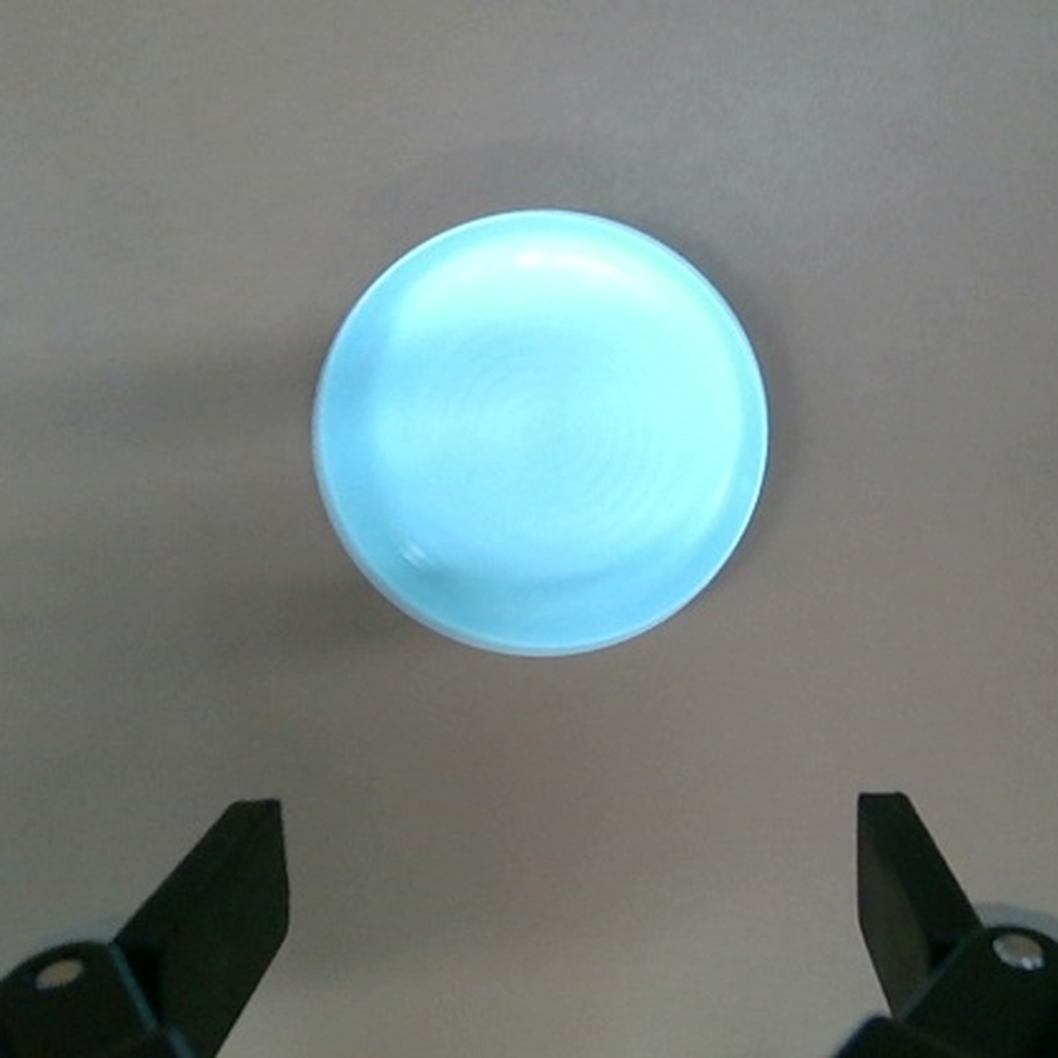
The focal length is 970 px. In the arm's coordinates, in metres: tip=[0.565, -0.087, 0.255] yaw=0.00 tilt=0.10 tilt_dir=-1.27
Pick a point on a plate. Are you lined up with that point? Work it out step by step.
Plate: at (545, 434)
Going straight down, the gripper lands at: (585, 469)
Error right in the image ~ -0.017 m
Error up in the image ~ 0.016 m
Image right, in the arm's axes = (cos(yaw), sin(yaw)) = (cos(0.00), sin(0.00)) = (1.000, 0.000)
Image up, in the arm's axes = (-sin(yaw), cos(yaw)) = (0.000, 1.000)
Move = error right * image right + error up * image up = -0.017 * (1.000, 0.000) + 0.016 * (0.000, 1.000) = (-0.017, 0.016) m
Target = tip + move = (0.565, -0.087) + (-0.017, 0.016) = (0.548, -0.071) m
Distance to move = sqrt((-0.017)**2 + 0.016**2) = 0.023 m
Lined up (within 0.02 m)? 0.023 >= 0.02, so no
